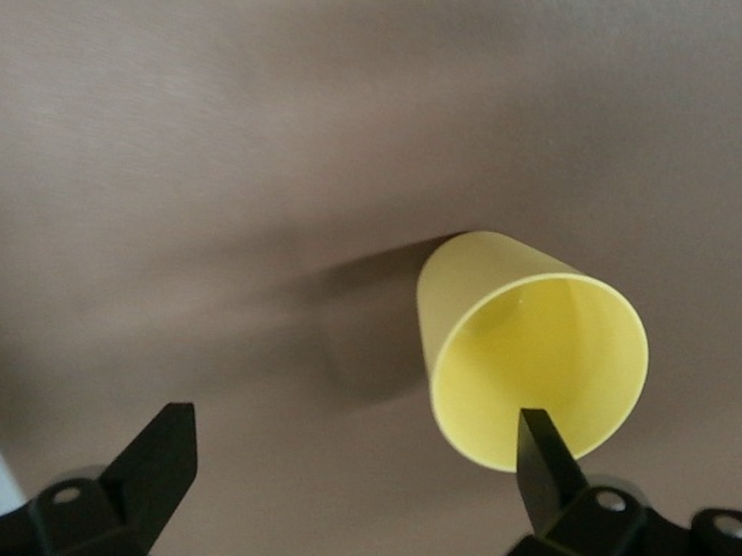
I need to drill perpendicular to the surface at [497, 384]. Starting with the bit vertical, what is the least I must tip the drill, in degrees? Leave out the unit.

79

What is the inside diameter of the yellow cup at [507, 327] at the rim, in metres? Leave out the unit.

0.074

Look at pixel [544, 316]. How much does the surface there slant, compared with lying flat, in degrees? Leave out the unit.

75

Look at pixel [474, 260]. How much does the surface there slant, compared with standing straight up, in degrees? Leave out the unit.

7

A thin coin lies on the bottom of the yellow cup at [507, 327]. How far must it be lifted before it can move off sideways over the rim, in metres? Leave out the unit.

0.075

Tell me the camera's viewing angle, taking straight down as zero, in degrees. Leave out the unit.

22

